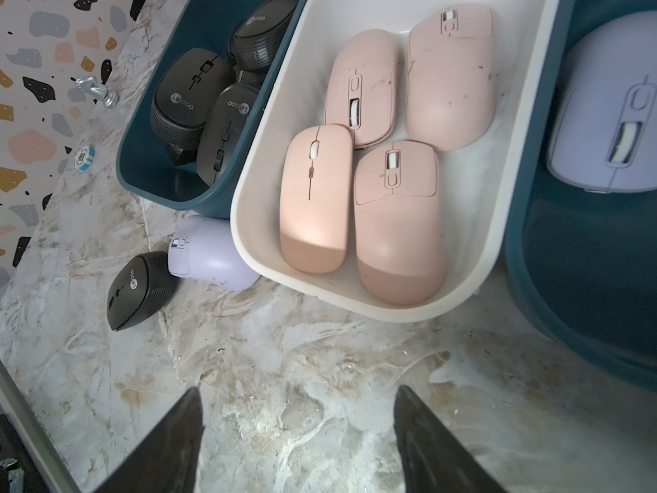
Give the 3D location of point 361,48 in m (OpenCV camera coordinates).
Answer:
(0.025, -0.149, 0.225)

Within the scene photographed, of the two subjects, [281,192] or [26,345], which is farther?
[26,345]

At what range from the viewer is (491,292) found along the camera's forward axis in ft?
0.62

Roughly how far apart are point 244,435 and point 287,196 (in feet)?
0.59

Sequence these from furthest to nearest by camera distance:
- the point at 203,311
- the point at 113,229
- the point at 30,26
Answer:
the point at 30,26, the point at 113,229, the point at 203,311

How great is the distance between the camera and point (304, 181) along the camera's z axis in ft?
0.69

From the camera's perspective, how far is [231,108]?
0.23 meters

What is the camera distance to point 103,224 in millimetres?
347

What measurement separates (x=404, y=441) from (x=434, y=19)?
0.26 meters

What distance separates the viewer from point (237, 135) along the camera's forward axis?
8.90 inches

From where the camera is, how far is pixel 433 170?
0.19 metres

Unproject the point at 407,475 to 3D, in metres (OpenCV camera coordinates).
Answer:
(0.024, 0.065, 0.088)

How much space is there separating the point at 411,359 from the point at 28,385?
0.47m

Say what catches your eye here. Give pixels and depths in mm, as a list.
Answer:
- poker chip [84, 157]: 399 mm
- white bin [251, 205]: 201 mm
- black mouse [139, 290]: 251 mm
- lavender mouse [208, 258]: 227 mm

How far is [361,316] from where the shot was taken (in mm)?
209

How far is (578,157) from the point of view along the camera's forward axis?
16.9 centimetres

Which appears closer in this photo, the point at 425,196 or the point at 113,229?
the point at 425,196

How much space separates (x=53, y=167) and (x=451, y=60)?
0.65 m
